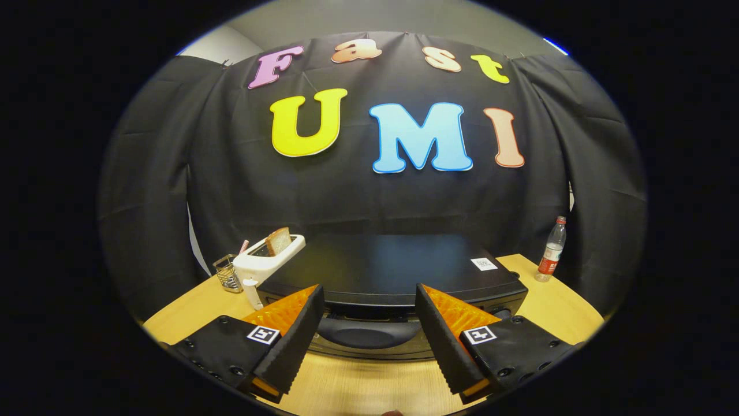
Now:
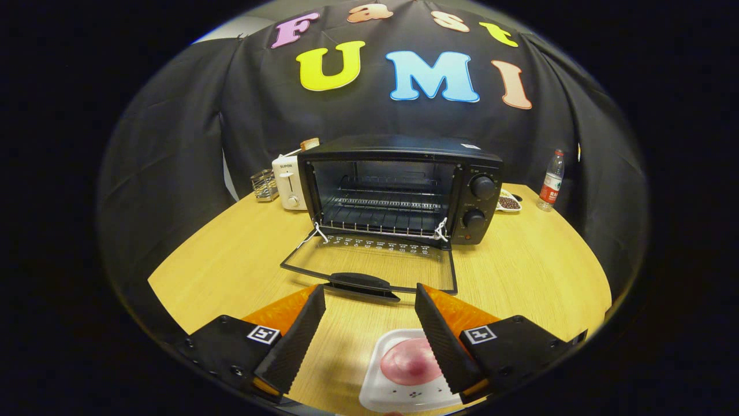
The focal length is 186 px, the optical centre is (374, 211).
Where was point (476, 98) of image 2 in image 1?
[468, 165]
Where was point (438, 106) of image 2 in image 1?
[427, 178]
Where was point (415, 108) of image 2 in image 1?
[401, 183]
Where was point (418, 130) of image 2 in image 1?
[404, 210]
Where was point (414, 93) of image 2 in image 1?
[401, 164]
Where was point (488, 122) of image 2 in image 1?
[480, 192]
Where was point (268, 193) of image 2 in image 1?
[235, 284]
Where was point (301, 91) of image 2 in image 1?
[273, 154]
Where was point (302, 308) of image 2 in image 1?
on the gripper
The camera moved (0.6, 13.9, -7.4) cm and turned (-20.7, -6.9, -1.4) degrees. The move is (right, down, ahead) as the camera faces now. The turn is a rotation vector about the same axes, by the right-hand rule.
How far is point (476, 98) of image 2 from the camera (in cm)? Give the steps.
In image 1: (468, 165)
Lens distortion: too large to triangulate
Estimated depth ≈ 49.7 cm
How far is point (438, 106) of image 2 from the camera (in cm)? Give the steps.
In image 1: (427, 178)
Lens distortion: too large to triangulate
Estimated depth ≈ 55.2 cm
